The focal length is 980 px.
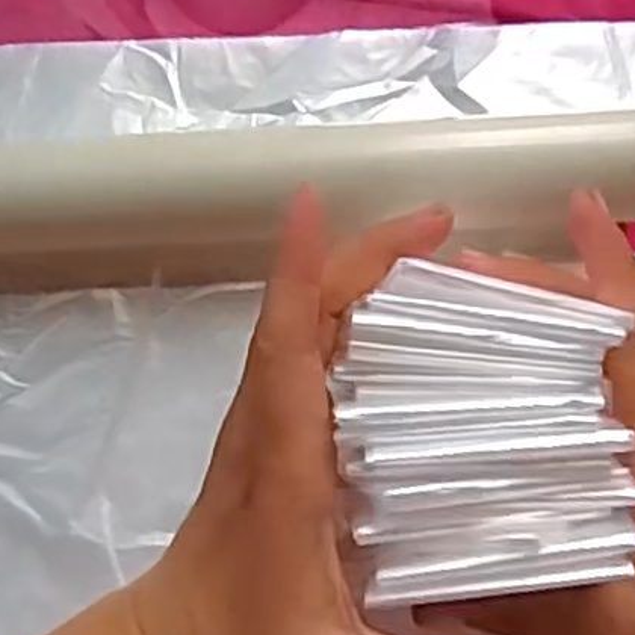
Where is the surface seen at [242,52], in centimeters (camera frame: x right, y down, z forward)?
(-2.9, -10.2, 36.6)

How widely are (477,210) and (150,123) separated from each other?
12.8 cm

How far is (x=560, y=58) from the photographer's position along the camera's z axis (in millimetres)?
360

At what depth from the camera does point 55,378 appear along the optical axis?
0.35 meters

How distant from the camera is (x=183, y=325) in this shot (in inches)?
13.80

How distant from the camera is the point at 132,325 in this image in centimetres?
35.0

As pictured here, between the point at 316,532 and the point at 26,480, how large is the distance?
0.13 metres

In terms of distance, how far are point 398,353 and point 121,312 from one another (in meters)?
0.13

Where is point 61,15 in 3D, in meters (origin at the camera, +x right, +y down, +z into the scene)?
(-0.101, -0.119, 0.374)

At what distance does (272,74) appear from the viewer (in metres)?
0.36

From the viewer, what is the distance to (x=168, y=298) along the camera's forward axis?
0.35m

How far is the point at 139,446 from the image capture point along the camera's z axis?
346 mm

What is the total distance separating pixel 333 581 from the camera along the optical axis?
255mm

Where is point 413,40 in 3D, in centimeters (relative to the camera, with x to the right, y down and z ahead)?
(3.6, -10.5, 36.2)

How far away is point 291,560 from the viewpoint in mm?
256
